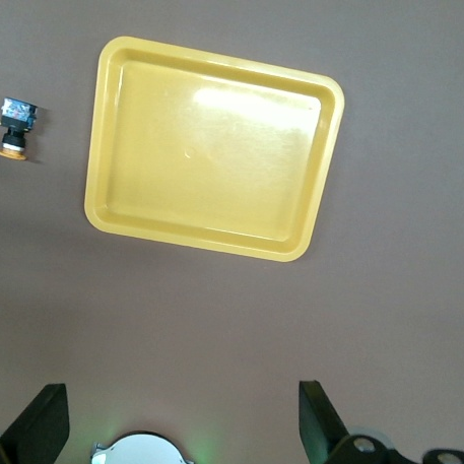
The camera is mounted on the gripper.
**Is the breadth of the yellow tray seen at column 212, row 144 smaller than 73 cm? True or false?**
True.

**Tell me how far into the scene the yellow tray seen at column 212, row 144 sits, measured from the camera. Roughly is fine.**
~56 cm.

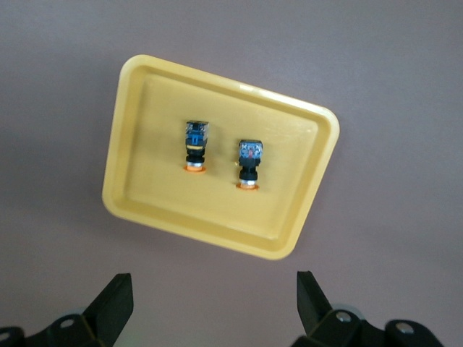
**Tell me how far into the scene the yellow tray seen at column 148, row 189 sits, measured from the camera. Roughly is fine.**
~48 cm.

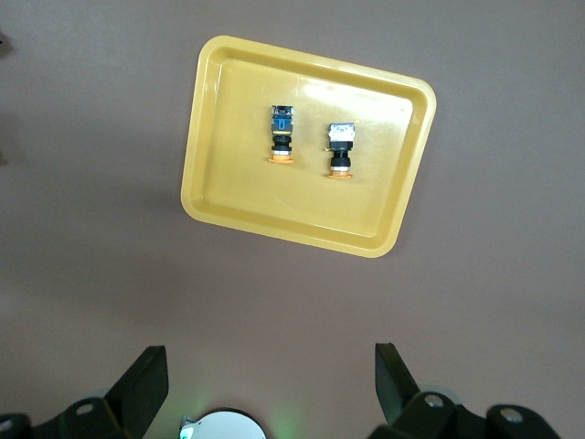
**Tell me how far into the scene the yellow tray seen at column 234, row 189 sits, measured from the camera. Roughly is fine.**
~55 cm.

